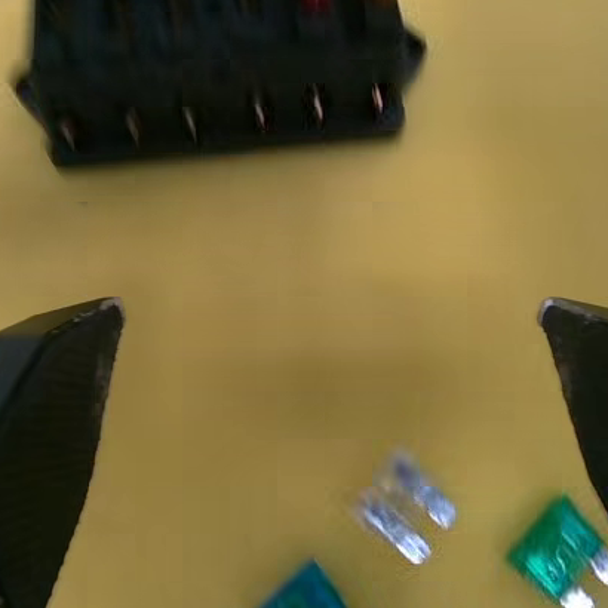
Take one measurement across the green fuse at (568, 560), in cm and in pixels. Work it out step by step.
Physical size ≈ 1.6 cm
Endpoints: (543, 591), (594, 529)
Apparent size = √((594 - 543)² + (591 - 529)²) = 80 px
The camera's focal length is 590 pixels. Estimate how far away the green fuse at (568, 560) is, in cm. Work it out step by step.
Distance from the camera = focal length × physical size / apparent size = 590 × 1.6 / 80 = 11.8 cm
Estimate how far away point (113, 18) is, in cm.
13.6
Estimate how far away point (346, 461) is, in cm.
12.0
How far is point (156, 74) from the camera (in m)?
0.131
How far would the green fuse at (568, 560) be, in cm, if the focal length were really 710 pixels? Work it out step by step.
Distance from the camera = focal length × physical size / apparent size = 710 × 1.6 / 80 = 14.2 cm
